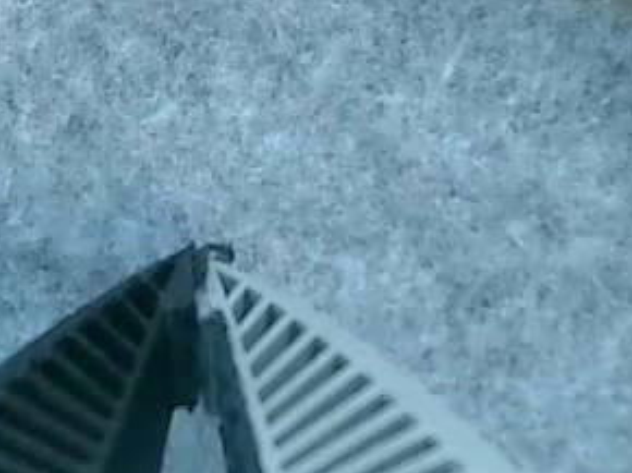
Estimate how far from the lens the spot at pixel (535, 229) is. Approximately 5.2 inches
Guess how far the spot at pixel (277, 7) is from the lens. Approximately 5.2 inches
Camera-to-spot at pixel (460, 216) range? Approximately 5.2 inches
